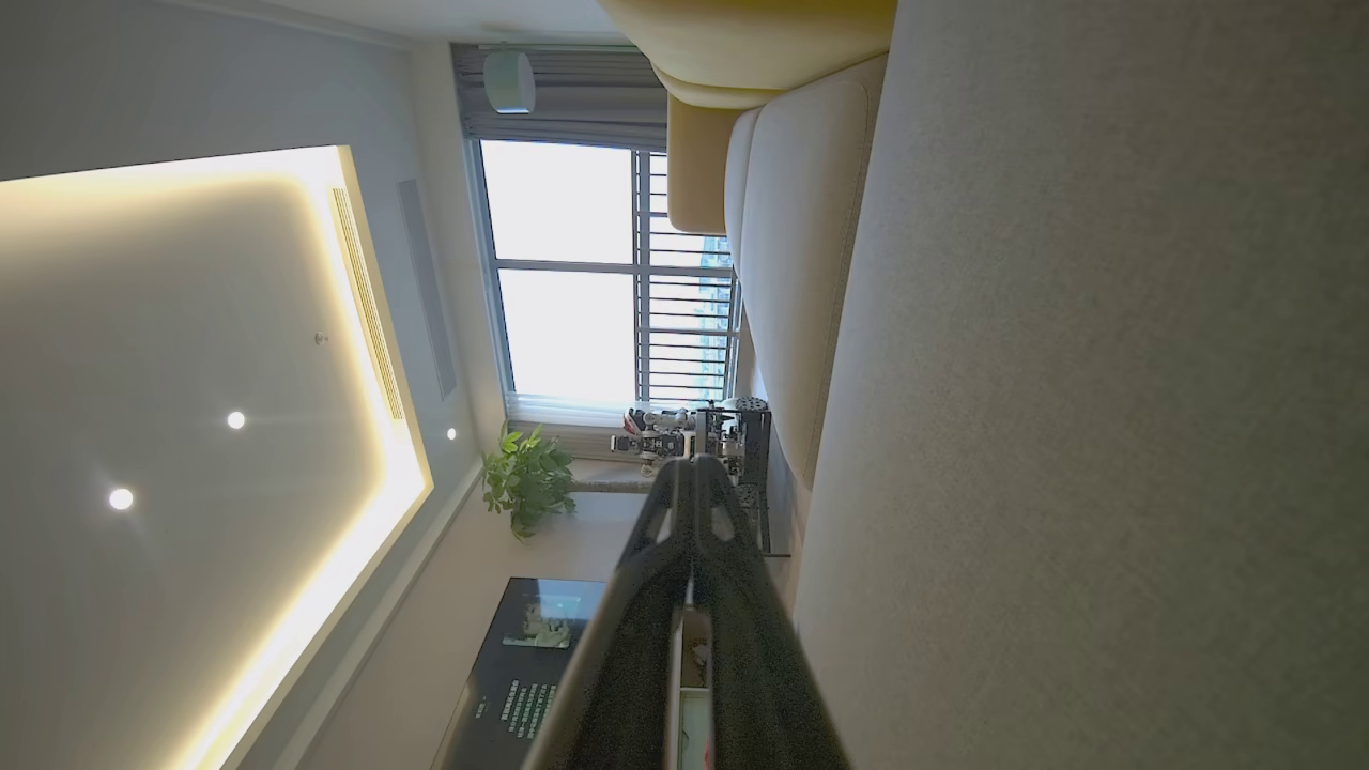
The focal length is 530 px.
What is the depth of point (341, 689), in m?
2.47
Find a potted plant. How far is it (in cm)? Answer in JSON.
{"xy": [525, 474], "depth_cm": 355.2}
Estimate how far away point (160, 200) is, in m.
1.72
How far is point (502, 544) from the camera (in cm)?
337.5
